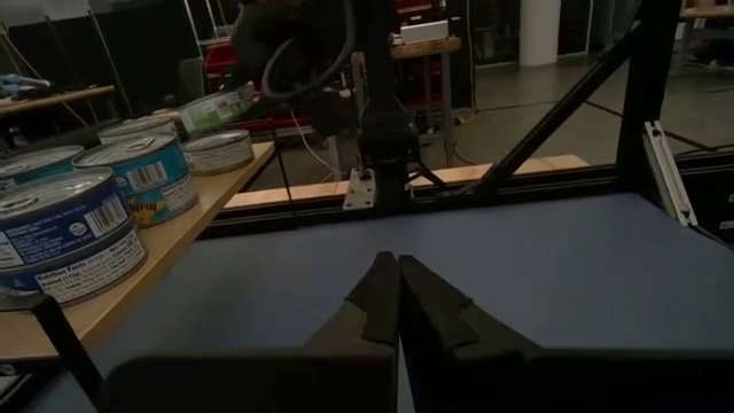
deeper of point x=416, y=247 and point x=21, y=189 ... Point x=416, y=247
depth at point x=709, y=152 ... 0.592 meters
depth at point x=256, y=238 ... 0.600 meters
distance from camera to point x=579, y=41 ... 4.929 meters
measured depth of point x=446, y=194 ... 0.601 meters
